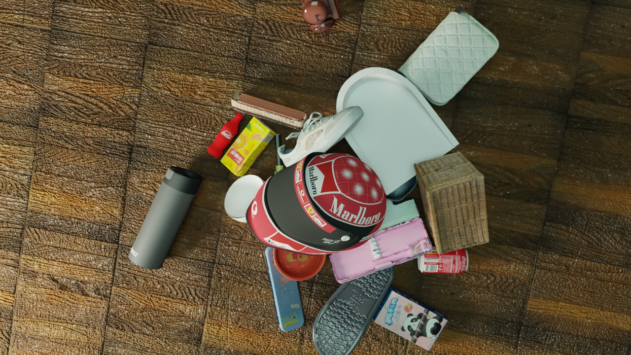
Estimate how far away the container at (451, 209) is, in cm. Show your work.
Edge pixels: (444, 154), (465, 248)
Real size ~ 20.6 cm
Size in pixels = sqrt((465 - 444)**2 + (248 - 154)**2) = 96 px
Focal length ~ 450 px
Depth = focal length * real size / size in pixels = 450 * 20.6 / 96 = 96.6 cm
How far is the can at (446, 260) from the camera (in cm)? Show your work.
Edge pixels: (417, 263), (468, 261)
Real size ~ 11.7 cm
Size in pixels = sqrt((468 - 417)**2 + (263 - 261)**2) = 51 px
Depth = focal length * real size / size in pixels = 450 * 11.7 / 51 = 103.2 cm
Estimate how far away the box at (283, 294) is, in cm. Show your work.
Edge pixels: (272, 248), (289, 331)
Real size ~ 20.2 cm
Size in pixels = sqrt((289 - 272)**2 + (331 - 248)**2) = 85 px
Depth = focal length * real size / size in pixels = 450 * 20.2 / 85 = 106.9 cm
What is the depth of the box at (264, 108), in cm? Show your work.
Edge pixels: (231, 99), (304, 122)
Real size ~ 18.1 cm
Size in pixels = sqrt((304 - 231)**2 + (122 - 99)**2) = 77 px
Depth = focal length * real size / size in pixels = 450 * 18.1 / 77 = 105.8 cm
